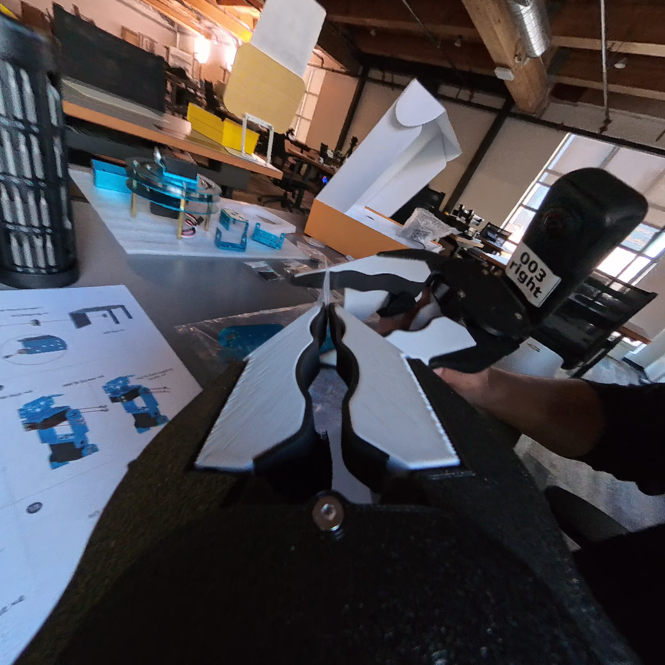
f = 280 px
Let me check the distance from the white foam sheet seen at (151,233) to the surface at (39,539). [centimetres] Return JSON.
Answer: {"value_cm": 36.9}
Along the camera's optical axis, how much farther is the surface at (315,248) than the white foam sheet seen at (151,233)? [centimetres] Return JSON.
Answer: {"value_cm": 24.8}
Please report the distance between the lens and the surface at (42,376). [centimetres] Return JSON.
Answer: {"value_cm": 18.4}
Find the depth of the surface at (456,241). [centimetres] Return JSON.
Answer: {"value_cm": 256.2}
